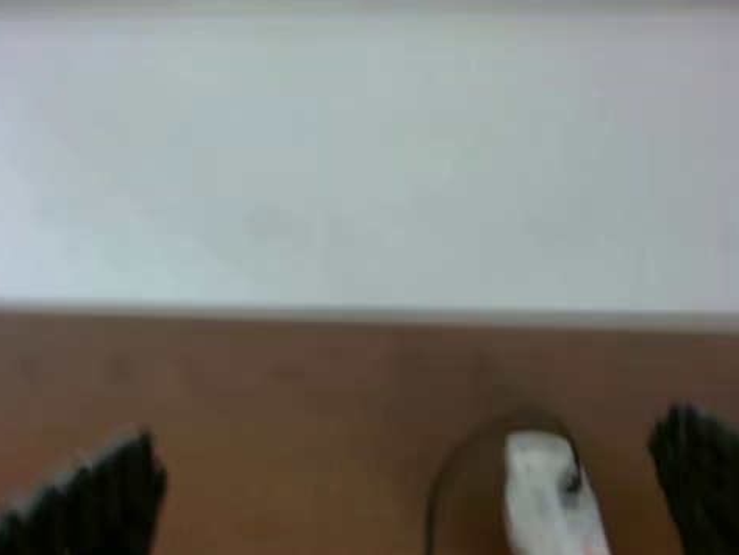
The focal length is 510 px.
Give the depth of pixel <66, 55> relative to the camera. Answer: 519 millimetres.
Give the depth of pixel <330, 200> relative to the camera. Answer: 580 millimetres.
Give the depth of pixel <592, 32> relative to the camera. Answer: 452 millimetres.
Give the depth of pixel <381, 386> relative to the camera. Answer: 561 millimetres.
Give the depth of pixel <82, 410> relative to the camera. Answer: 549 millimetres.
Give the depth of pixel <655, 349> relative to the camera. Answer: 594 millimetres.
